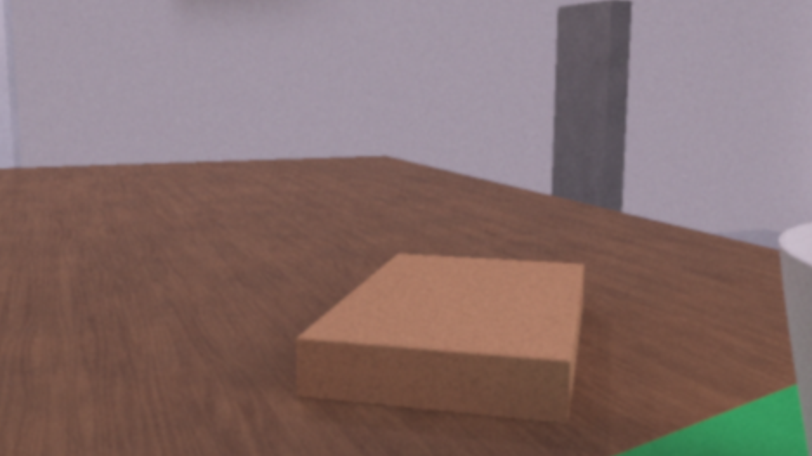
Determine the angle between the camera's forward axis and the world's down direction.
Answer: 80°
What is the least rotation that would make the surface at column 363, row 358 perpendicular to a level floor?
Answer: 0°
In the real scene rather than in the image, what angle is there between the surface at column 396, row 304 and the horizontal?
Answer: 0°
